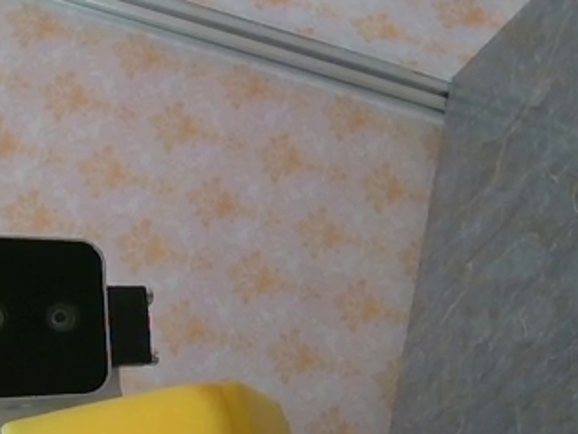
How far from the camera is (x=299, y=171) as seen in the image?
821mm

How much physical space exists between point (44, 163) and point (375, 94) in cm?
38.3

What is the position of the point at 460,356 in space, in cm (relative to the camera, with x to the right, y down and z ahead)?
(13.9, 11.4, 58.4)

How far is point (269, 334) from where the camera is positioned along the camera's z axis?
2.524ft

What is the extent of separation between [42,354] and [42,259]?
0.99 inches

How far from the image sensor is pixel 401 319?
80.5cm

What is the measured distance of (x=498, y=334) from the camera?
534 millimetres

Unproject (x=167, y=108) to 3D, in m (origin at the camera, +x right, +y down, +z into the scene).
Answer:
(-0.137, -0.120, 0.805)

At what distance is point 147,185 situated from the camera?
2.561ft

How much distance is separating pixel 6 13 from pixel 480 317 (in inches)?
23.55

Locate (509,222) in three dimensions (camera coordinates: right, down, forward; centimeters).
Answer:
(17.0, 0.5, 56.7)

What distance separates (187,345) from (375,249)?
238mm

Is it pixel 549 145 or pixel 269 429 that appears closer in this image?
pixel 269 429

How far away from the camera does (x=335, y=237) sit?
81.2 centimetres

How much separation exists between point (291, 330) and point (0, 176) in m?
0.35

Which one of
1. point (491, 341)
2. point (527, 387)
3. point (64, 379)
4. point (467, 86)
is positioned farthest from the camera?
point (467, 86)

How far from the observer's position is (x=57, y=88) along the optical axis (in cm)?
78.5

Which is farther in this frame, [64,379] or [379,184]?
[379,184]

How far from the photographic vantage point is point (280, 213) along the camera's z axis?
805 millimetres

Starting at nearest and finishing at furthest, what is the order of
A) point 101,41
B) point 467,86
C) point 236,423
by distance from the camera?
point 236,423
point 467,86
point 101,41

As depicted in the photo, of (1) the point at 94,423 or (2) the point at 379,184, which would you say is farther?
(2) the point at 379,184

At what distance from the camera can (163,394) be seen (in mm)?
98

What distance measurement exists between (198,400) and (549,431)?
39.2cm
